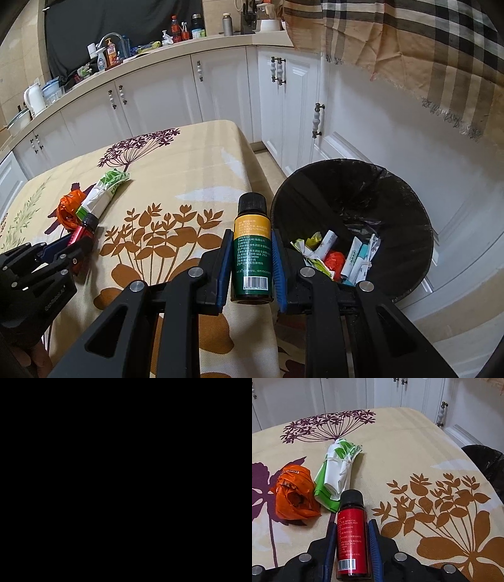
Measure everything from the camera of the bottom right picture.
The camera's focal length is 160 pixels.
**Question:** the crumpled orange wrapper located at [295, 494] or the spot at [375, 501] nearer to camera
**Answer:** That's the crumpled orange wrapper located at [295, 494].

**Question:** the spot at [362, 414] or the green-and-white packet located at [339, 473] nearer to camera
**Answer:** That's the green-and-white packet located at [339, 473].

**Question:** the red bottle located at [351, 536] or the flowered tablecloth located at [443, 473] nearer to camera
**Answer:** That's the red bottle.

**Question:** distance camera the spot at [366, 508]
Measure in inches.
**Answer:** Depth: 5.9 in.

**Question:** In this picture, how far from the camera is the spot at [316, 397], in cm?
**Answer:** Around 86.3 cm.

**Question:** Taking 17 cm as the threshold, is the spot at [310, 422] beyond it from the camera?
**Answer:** yes

